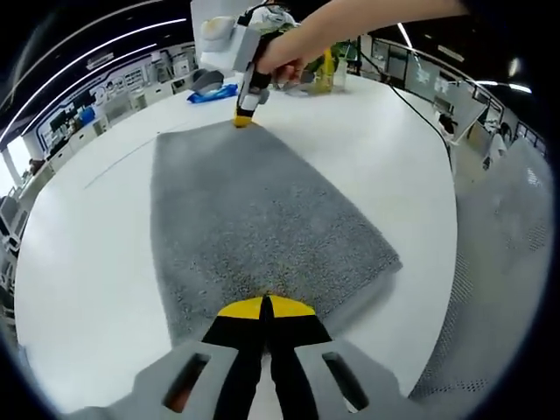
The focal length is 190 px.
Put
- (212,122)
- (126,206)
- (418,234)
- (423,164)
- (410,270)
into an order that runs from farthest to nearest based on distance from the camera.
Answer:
(212,122) → (423,164) → (126,206) → (418,234) → (410,270)

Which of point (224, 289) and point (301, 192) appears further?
point (301, 192)

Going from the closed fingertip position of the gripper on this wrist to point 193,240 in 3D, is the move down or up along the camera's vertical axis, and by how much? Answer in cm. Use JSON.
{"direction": "up", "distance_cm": 2.7}

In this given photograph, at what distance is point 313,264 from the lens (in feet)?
0.421

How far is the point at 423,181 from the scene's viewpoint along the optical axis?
0.683ft

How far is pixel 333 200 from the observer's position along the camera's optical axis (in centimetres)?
16.8

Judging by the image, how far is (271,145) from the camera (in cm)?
24.6

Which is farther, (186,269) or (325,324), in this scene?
(186,269)

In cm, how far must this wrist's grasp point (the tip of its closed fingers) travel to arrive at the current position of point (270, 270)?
1.0

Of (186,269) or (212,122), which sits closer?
(186,269)

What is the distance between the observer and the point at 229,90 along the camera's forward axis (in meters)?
0.499

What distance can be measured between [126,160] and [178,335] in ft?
1.199

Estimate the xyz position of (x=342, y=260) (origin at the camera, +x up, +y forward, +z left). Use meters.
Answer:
(-0.035, 0.128, -0.051)

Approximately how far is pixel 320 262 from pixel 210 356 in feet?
0.324

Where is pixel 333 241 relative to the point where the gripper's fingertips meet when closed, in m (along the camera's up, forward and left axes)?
(0.028, 0.015, -0.050)

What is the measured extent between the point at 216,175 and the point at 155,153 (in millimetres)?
167

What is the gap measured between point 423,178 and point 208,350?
1.051ft

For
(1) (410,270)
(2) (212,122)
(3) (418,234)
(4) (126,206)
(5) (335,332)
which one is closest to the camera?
(5) (335,332)

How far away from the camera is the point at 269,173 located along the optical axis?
19.9cm

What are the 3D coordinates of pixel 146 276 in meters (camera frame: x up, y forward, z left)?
(-0.057, 0.134, 0.116)

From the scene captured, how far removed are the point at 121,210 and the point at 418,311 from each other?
35.2 cm

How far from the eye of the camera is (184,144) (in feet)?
0.888

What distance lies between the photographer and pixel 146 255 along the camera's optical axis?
5.80 inches

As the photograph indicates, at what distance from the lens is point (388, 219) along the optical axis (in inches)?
6.56

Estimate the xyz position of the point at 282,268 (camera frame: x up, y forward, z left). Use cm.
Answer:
(-3.9, 12.8, -0.6)

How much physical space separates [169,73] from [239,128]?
3.512 metres

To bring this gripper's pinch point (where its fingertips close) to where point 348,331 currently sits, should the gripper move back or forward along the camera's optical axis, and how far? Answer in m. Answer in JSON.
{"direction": "back", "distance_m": 0.021}
